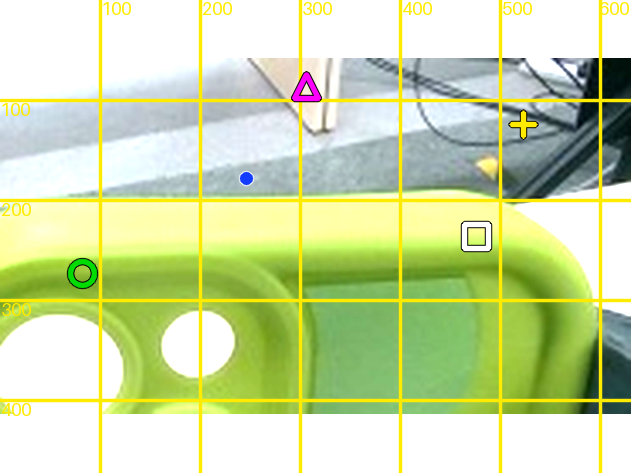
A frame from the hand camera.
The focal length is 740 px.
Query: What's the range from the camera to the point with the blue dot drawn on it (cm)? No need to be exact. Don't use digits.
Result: One hundred sixty centimetres
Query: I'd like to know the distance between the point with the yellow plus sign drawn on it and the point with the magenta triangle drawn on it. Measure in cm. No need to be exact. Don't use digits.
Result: Fifty-one centimetres
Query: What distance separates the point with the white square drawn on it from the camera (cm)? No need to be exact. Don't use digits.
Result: Eight centimetres
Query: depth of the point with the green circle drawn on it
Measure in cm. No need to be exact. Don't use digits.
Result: Seven centimetres
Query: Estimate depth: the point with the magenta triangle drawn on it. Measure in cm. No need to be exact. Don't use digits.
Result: One hundred seventy-five centimetres
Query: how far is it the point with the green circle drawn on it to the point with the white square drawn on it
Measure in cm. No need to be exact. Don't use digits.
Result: Four centimetres
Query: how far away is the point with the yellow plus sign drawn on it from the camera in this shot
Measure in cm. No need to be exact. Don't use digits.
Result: One hundred eighty-two centimetres
